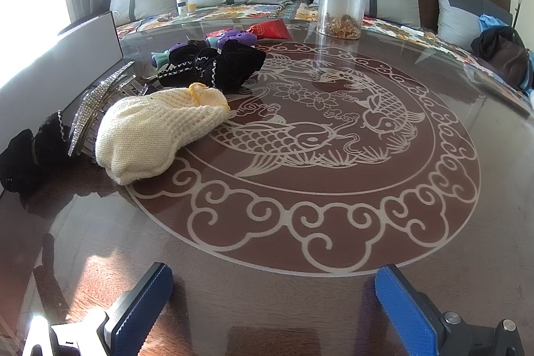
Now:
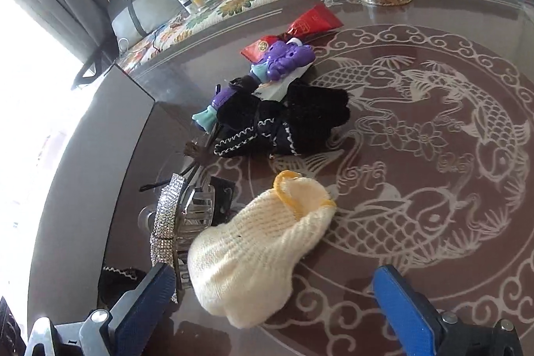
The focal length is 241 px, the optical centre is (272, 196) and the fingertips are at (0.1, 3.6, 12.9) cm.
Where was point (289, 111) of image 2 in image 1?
[220, 55]
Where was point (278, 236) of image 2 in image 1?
[179, 107]
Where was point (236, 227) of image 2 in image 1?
[151, 96]
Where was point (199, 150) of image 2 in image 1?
[143, 82]
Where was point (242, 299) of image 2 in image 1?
[132, 132]
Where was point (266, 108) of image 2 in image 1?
[206, 52]
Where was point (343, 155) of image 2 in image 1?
[249, 97]
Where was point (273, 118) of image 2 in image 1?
[207, 57]
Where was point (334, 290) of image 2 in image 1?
[209, 171]
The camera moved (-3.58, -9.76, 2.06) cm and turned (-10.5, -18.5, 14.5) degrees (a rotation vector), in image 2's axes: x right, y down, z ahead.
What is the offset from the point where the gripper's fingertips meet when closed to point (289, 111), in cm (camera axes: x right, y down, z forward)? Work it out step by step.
Match in image 1: (220, 55)
Lens distortion: too large to triangulate
Depth by eye ~ 15.4 cm
Right of the camera ~ 1.1 cm
Down from the camera ~ -5.7 cm
Offset = (right, down, depth) - fingertips = (1.1, -5.7, 15.4) - (0.1, 3.6, 12.9) = (1.0, -9.3, 2.5) cm
Would the fingertips close on that exact spot? no
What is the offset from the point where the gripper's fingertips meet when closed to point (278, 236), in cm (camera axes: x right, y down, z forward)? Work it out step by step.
Match in image 1: (179, 107)
Lens distortion: large, but it has little effect on this depth
Corrected for the turn = (179, 107) rotated by (10.5, 18.5, -14.5) degrees = (232, 80)
Shift in y = 80 - 236 = -156 px
Pixels from centre = 80 - 196 = -116 px
Depth = (focal length * move down - pixels from centre * move ahead) / shift = (241 * (-9.76) - (-116) * 2.06) / (-156) = (-2352.16 - (-238.96)) / (-156) = -2113.2 / (-156) = 13.5 cm
Right of the camera = (x - centre x) * depth / focal length = (278 - 272) * 13.5 / 241 = 0.3 cm
Down from the camera = (y - centre y) * depth / focal length = (236 - 196) * 13.5 / 241 = 2.2 cm
Offset = (right, down, depth) - fingertips = (0.3, 2.2, 13.5) - (0.1, 3.6, 12.9) = (0.2, -1.4, 0.6) cm
Would the fingertips close on that exact spot? maybe
